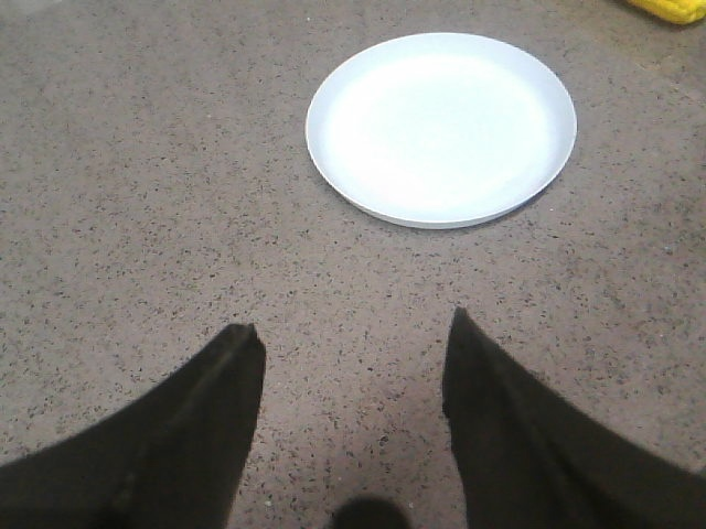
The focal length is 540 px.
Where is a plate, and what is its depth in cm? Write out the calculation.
Pixel: (437, 131)
Edge pixels: (306, 131), (576, 131)
Apparent span = 576 - 306 = 270 px
Actual span ≈ 18.3 cm
Depth = focal length · actual span / apparent span = 540 · 18.3 / 270 = 36.6 cm
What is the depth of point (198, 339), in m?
0.321
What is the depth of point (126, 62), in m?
0.483
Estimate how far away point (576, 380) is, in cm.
28.6
